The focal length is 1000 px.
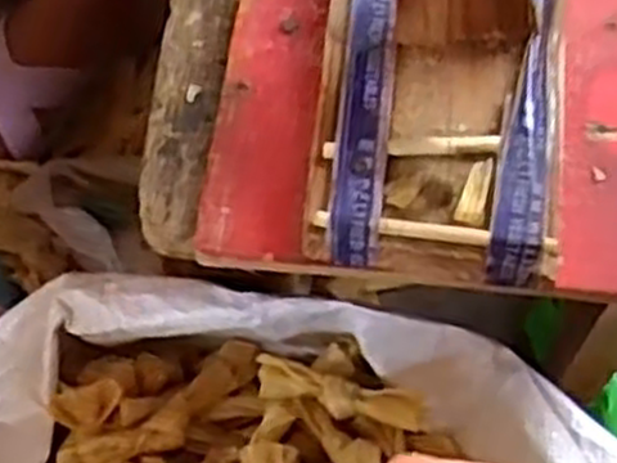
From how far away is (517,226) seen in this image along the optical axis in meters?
0.331

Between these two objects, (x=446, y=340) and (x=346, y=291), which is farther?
(x=346, y=291)

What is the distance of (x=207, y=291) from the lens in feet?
1.471

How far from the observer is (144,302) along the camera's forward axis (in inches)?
17.62

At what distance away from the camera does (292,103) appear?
383mm

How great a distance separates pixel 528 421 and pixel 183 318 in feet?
0.511

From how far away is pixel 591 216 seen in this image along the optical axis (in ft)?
1.163

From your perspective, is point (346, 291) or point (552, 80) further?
point (346, 291)

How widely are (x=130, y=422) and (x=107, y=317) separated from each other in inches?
2.02

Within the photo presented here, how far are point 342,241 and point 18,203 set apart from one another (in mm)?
510

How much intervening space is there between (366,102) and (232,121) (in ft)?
0.190

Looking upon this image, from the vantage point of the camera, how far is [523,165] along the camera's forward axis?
0.338 m

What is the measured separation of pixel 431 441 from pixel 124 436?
0.141 m

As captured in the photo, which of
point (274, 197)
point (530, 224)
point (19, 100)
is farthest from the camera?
point (19, 100)

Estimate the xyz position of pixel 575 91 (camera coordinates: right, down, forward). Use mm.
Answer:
(100, -52, 372)

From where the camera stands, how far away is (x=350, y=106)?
35.3cm

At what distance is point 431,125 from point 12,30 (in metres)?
0.548

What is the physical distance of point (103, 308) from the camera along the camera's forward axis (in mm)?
451

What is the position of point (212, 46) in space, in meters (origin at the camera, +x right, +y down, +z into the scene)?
(-0.038, -0.074, 0.408)

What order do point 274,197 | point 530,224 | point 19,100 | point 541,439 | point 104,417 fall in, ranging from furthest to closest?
point 19,100 > point 104,417 > point 541,439 > point 274,197 > point 530,224

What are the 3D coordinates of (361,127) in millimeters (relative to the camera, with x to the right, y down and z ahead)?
(19, -36, 349)

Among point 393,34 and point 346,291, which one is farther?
point 346,291

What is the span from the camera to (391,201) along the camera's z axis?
34.1 cm
